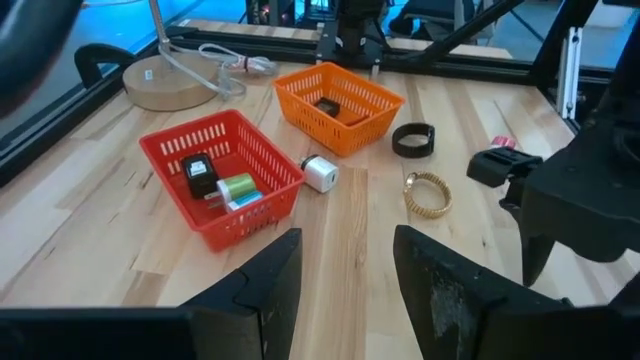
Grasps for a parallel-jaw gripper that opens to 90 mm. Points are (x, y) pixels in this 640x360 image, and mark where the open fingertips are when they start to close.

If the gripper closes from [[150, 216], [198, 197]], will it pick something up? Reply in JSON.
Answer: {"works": true}

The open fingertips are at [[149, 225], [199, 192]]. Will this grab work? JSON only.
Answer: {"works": true}

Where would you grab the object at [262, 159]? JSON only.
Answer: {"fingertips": [[239, 163], [307, 174]]}

